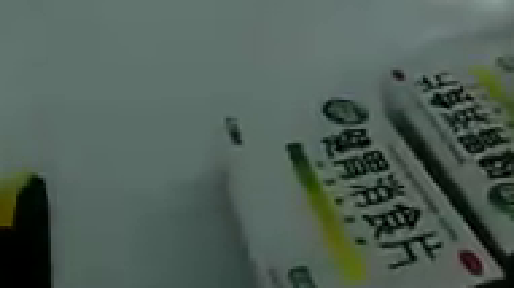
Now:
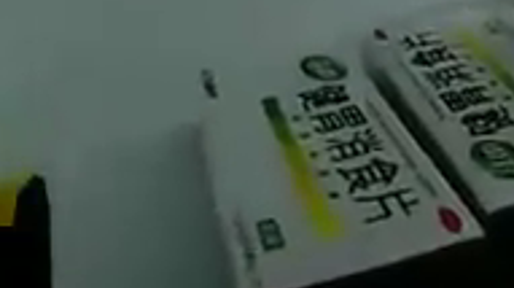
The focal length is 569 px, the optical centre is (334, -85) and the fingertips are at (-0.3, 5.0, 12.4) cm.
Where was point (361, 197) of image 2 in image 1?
[387, 242]
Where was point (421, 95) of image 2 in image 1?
[440, 138]
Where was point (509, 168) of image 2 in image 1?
out of view
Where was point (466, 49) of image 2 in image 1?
[482, 89]
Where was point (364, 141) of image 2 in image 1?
[387, 186]
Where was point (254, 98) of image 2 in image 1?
[279, 144]
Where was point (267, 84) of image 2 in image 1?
[291, 130]
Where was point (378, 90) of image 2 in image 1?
[398, 133]
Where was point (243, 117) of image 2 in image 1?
[269, 164]
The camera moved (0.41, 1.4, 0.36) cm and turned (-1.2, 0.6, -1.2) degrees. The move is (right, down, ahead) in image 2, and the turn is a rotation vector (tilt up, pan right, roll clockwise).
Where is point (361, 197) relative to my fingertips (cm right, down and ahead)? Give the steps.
Match in image 1: (387, 242)
Lens distortion: too large to triangulate
Estimated depth ~ 14.0 cm
Right of the camera ~ 0.7 cm
Down from the camera ~ 7.6 cm
Offset = (right, down, depth) - fingertips = (0.7, 7.6, 14.0) - (-0.3, 5.0, 12.4) = (1.0, 2.6, 1.6) cm
Between the fingers? no
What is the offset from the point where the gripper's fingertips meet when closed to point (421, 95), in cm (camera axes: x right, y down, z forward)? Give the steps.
Match in image 1: (440, 138)
Lens distortion: too large to triangulate
Estimated depth ~ 18.7 cm
Right of the camera ~ 3.0 cm
Down from the camera ~ 6.2 cm
Offset = (right, down, depth) - fingertips = (3.0, 6.2, 18.7) - (-0.3, 5.0, 12.4) = (3.3, 1.2, 6.3) cm
Between the fingers? no
